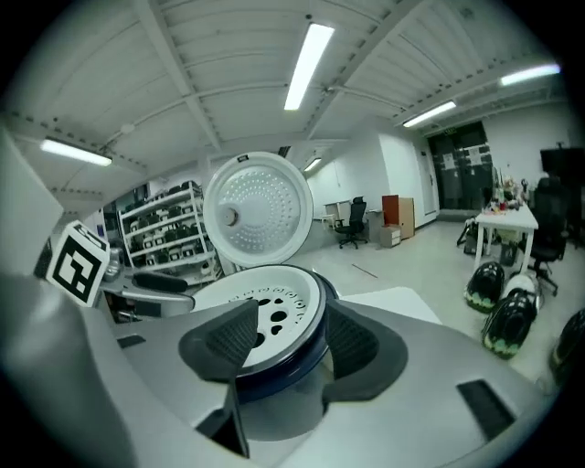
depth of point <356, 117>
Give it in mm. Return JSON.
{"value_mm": 2353}

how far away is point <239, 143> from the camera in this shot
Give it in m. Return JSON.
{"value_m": 2.638}

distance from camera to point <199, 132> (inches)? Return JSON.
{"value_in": 77.9}

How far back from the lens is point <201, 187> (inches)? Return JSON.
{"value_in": 101.6}

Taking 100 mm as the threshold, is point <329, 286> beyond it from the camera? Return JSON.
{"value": true}

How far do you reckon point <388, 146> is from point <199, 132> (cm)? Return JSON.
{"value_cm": 387.2}

